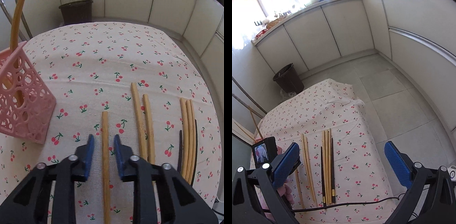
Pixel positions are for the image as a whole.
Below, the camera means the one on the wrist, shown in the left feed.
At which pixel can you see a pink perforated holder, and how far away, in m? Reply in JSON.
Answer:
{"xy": [13, 105], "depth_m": 0.059}

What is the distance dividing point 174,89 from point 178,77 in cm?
3.6

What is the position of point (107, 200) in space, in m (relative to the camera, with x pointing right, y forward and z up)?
(-0.004, 0.094, -0.106)

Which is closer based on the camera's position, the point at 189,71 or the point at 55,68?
the point at 55,68

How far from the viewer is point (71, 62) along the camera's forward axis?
0.548 ft

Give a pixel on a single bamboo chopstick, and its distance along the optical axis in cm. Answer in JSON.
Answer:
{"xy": [105, 155], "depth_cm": 11.7}

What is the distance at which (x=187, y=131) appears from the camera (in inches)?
5.17

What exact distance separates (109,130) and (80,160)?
61 mm

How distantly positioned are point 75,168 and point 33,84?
90 millimetres

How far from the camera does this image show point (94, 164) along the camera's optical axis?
113 mm

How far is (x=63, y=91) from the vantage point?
5.86 inches

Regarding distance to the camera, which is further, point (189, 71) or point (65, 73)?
point (189, 71)

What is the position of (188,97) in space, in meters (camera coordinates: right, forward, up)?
(0.143, 0.160, 0.026)

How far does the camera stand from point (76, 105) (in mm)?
141

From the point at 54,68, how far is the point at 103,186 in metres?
0.204

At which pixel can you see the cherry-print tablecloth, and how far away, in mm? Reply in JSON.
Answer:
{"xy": [104, 57], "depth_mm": 172}

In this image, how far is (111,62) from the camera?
16.9cm

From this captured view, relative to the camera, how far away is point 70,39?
0.199 meters

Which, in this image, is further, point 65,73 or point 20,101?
point 65,73

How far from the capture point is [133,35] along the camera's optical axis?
21.7cm
